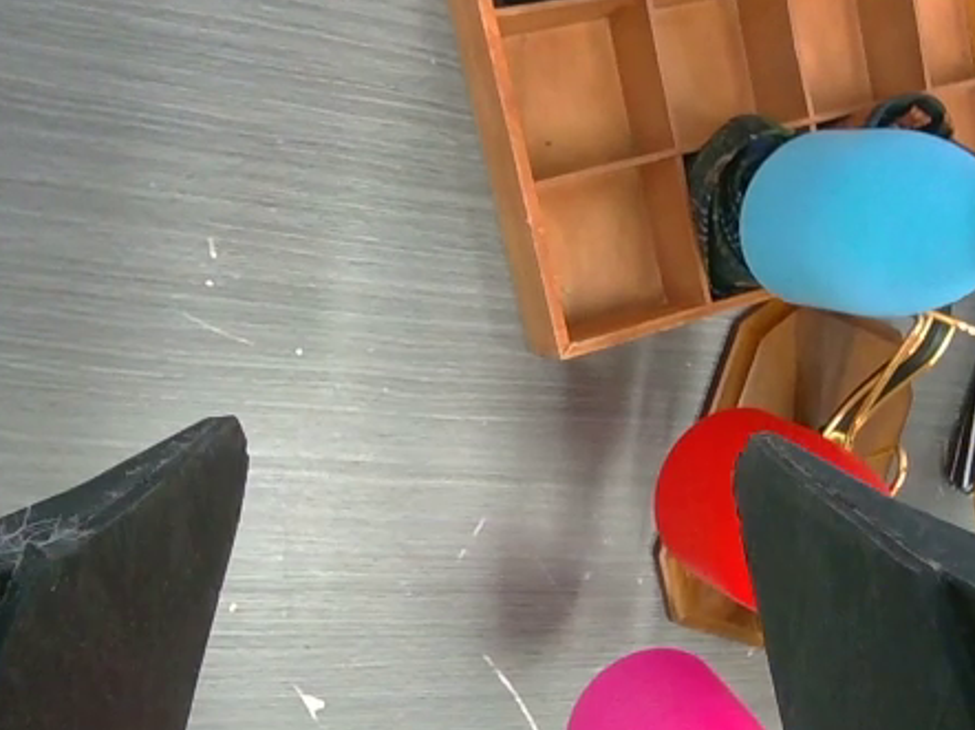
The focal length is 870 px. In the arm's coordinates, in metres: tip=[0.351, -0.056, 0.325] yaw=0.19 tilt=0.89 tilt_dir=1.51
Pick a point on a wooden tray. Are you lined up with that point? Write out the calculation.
Wooden tray: pixel (729, 29)
Going straight down, the gripper lands at: (317, 355)
Offset right in the image ~ 0.233 m
Offset up in the image ~ 0.189 m
Image right, in the arm's axes = (cos(yaw), sin(yaw)) = (cos(0.19), sin(0.19)) = (0.982, 0.189)
Image up, in the arm's axes = (-sin(yaw), cos(yaw)) = (-0.189, 0.982)
Move = offset right * image right + offset up * image up = 0.233 * (0.982, 0.189) + 0.189 * (-0.189, 0.982) = (0.193, 0.230) m
New position = tip + move = (0.351, -0.056) + (0.193, 0.230) = (0.544, 0.174) m
Distance to move = sqrt(0.193**2 + 0.230**2) = 0.300 m
Lined up (within 0.02 m)? 0.300 >= 0.02, so no
